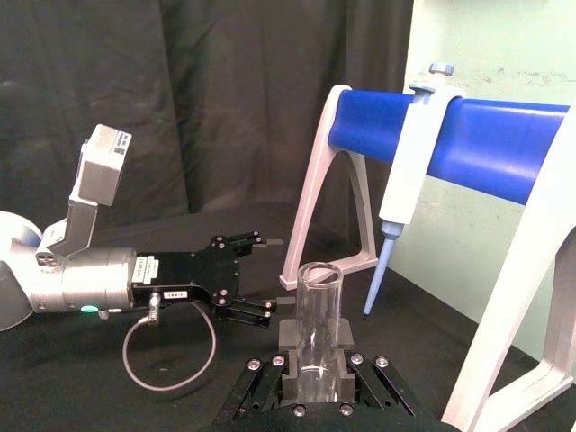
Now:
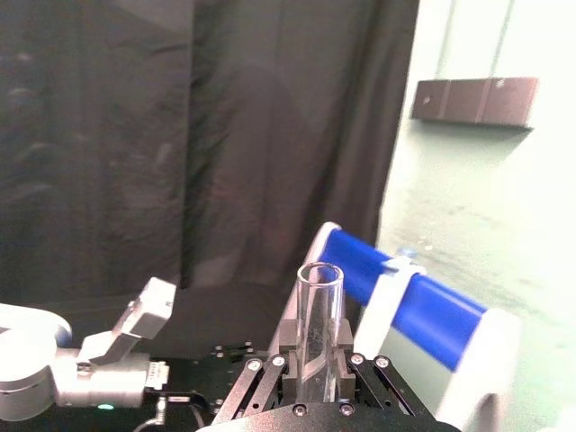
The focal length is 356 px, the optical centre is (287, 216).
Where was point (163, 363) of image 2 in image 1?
[152, 257]
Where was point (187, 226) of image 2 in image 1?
[185, 142]
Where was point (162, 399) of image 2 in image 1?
[155, 295]
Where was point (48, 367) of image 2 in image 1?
[3, 264]
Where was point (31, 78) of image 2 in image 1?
out of view
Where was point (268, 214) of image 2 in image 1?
[274, 120]
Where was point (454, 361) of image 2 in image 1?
[525, 192]
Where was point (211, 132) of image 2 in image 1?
[192, 24]
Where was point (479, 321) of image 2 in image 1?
[559, 125]
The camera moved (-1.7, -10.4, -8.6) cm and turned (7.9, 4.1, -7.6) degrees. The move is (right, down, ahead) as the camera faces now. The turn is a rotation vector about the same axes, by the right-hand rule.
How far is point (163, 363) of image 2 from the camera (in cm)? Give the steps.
In image 1: (152, 257)
Lens distortion: small
Without the rotation = (152, 257) rotated by (-7.9, -4.1, 7.6) degrees = (111, 289)
Shift in y = 289 - 363 = -74 px
Pixels from centre = 289 - 216 = 73 px
Depth = (focal length * move down - pixels from centre * move ahead) / shift = (356 * (-10.4) - 73 * (-8.6)) / (-74) = (-3702.4 - (-627.8)) / (-74) = -3074.6 / (-74) = 41.5 cm
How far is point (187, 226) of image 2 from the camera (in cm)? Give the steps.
In image 1: (185, 142)
Lens distortion: small
Without the rotation = (185, 142) rotated by (-7.9, -4.1, 7.6) degrees = (167, 176)
Shift in y = 176 - 226 = -50 px
Pixels from centre = 176 - 216 = -40 px
Depth = (focal length * move down - pixels from centre * move ahead) / shift = (356 * (-10.4) - (-40) * (-8.6)) / (-50) = (-3702.4 - 344) / (-50) = -4046.4 / (-50) = 80.9 cm
